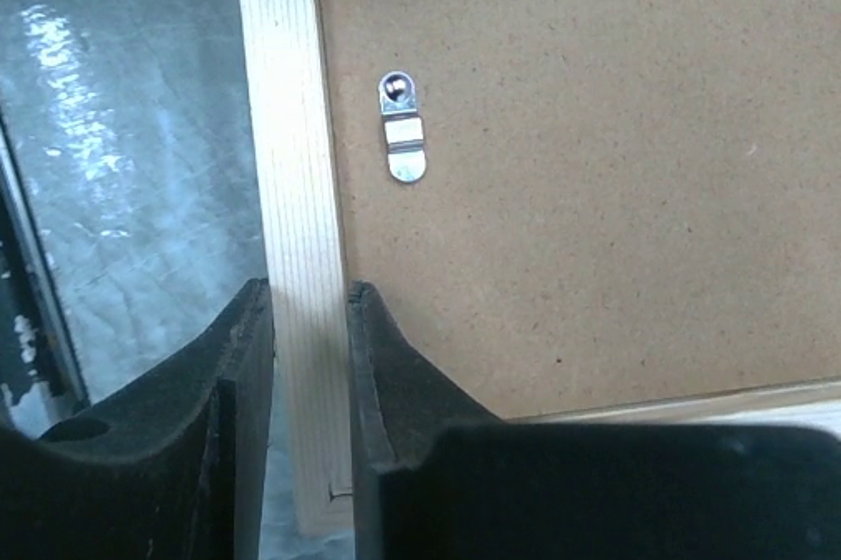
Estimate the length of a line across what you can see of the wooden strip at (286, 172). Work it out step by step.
True size: about 1.6 cm
Edge pixels: (258, 176), (334, 168)
Size in pixels = sqrt((334 - 258)^2 + (176 - 168)^2) = 76 px
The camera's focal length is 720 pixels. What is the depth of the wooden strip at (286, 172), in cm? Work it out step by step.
Depth = focal length * true size / size in pixels = 720 * 1.6 / 76 = 15.2 cm
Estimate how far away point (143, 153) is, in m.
0.172
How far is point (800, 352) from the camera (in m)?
0.168
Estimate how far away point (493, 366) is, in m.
0.170
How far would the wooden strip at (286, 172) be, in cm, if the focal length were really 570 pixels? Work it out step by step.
Depth = focal length * true size / size in pixels = 570 * 1.6 / 76 = 12.0 cm
